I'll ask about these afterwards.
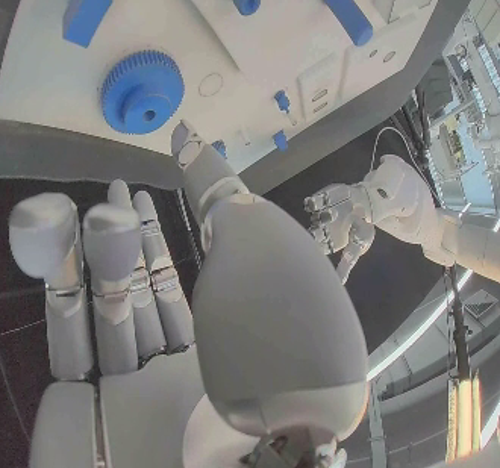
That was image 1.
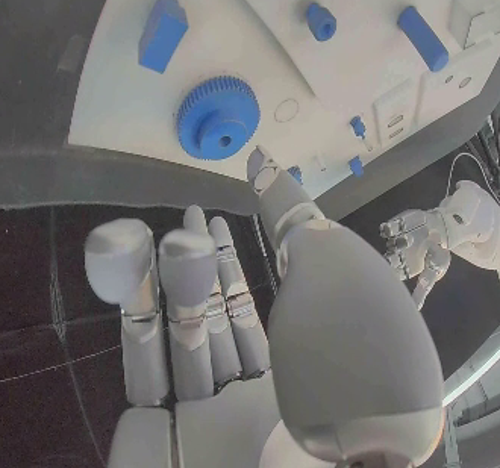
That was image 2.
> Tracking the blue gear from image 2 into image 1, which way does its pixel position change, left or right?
left
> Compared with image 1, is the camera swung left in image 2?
yes
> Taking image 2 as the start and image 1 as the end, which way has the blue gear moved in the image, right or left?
left
